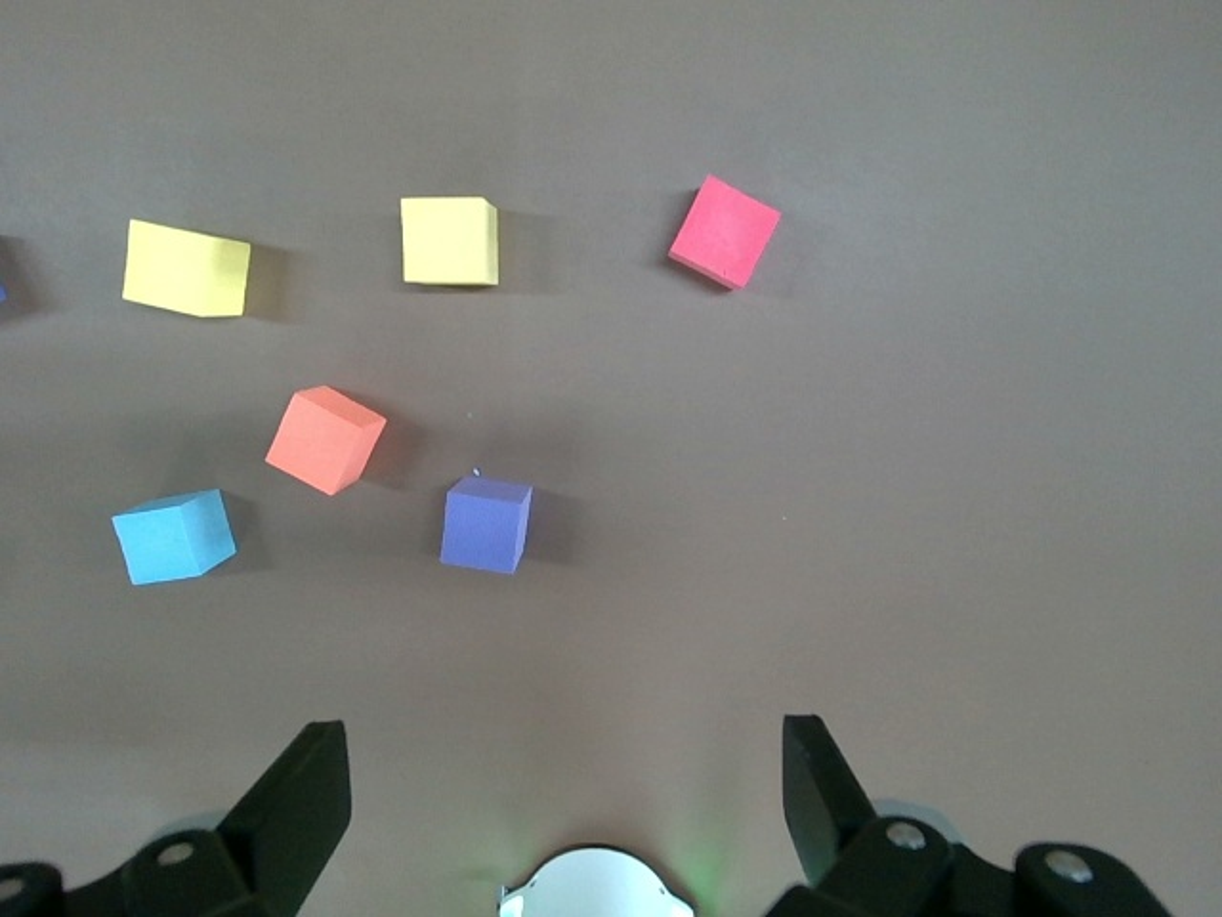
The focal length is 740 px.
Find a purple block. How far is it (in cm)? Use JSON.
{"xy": [484, 522], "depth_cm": 58.5}
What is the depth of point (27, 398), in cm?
63.5
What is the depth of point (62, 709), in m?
0.700
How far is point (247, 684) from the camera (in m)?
0.688
